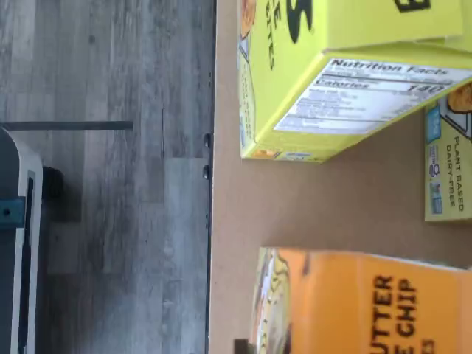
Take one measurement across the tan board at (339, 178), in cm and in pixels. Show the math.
Physical span ≈ 12.4 cm
Endpoints: (213, 176), (422, 180)
Span in the image = √((422 − 213)² + (180 − 176)²) = 209 px
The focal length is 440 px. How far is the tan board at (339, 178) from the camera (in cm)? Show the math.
Distance = focal length × physical span ÷ span in the image = 440 × 12.4 ÷ 209 = 26.1 cm
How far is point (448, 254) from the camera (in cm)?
26.0
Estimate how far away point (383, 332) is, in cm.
10.3
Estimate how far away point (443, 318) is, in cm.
10.3
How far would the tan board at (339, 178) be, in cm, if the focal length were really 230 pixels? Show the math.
Distance = focal length × physical span ÷ span in the image = 230 × 12.4 ÷ 209 = 13.6 cm
